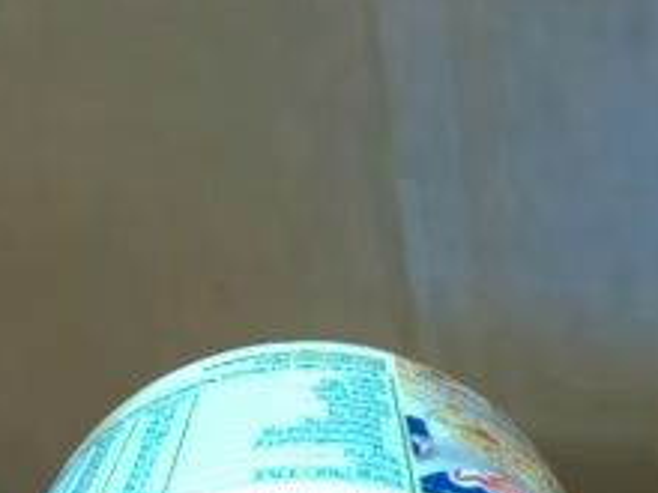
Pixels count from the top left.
Prompt: For this image, determine the depth of pixel [246, 267]. I need it in cm.
Response: 24.3

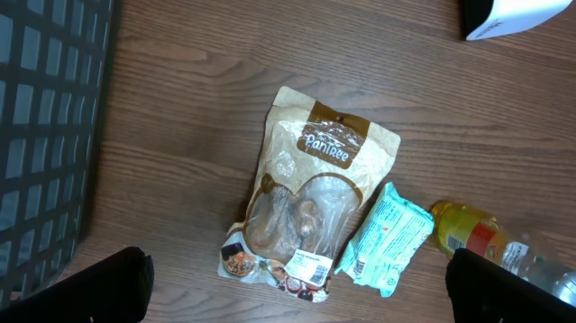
Prompt: For this image, determine the depth of pixel [188, 260]. I need it in cm.
Response: 35.6

